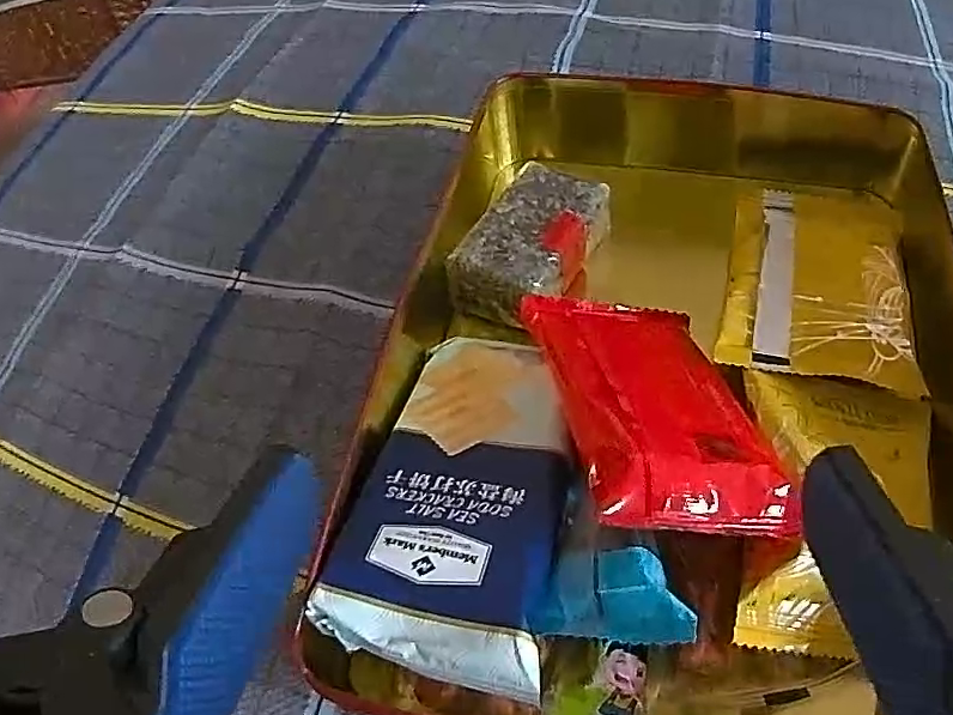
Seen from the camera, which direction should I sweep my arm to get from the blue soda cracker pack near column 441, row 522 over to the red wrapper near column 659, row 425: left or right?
right
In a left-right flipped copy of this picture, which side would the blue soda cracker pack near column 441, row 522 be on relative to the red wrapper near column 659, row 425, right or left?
right
